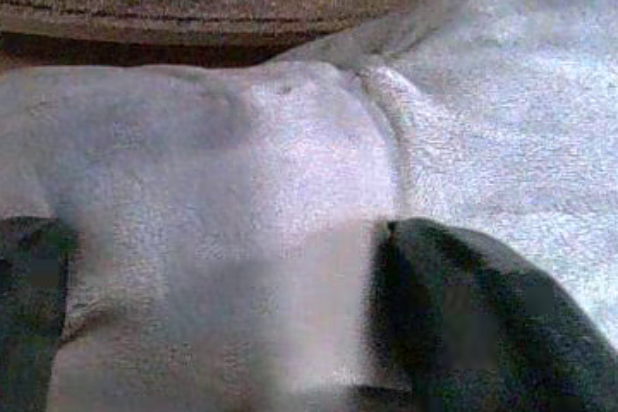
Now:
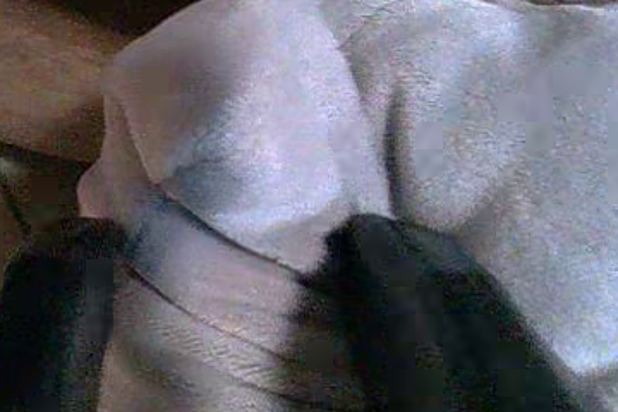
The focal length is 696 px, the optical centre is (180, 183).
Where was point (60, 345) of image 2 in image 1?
on the gripper
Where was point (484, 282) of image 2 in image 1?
on the gripper
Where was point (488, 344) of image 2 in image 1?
on the gripper
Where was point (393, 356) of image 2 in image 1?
on the gripper
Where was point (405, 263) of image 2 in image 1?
on the gripper
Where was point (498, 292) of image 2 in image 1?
on the gripper
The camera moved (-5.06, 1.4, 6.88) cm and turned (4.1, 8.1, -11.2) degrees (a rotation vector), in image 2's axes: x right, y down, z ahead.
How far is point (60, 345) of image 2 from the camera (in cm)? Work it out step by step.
Same point in image 1: it moves with the camera, so can't triangulate
Depth ~ 6.9 cm
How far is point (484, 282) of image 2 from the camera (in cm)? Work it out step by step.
Same point in image 1: it moves with the camera, so can't triangulate
Depth ~ 7.6 cm
